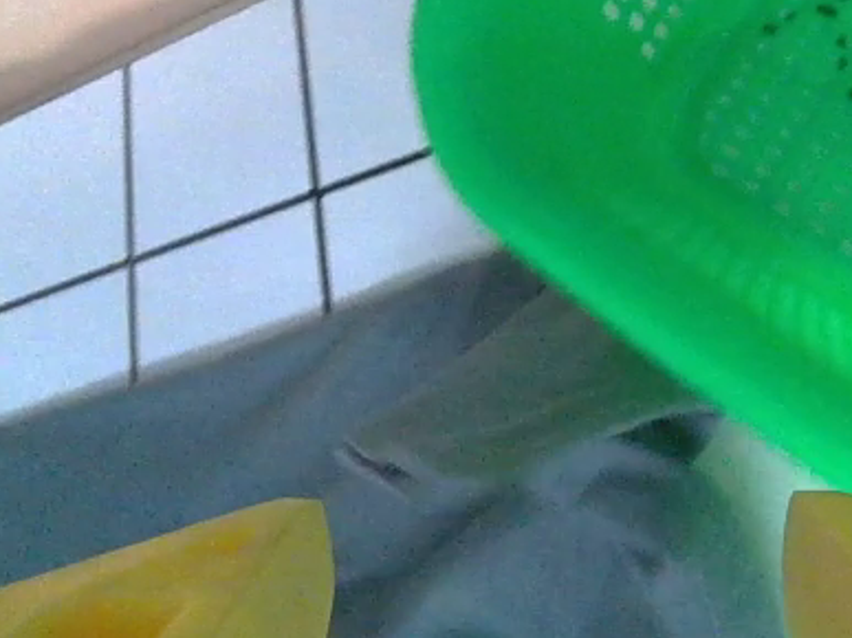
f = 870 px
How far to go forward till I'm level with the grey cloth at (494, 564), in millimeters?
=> The grey cloth at (494, 564) is 131 millimeters ahead.
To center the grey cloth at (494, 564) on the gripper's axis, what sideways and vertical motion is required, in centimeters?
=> Shift 1.6 centimeters to the left and 14.9 centimeters down.
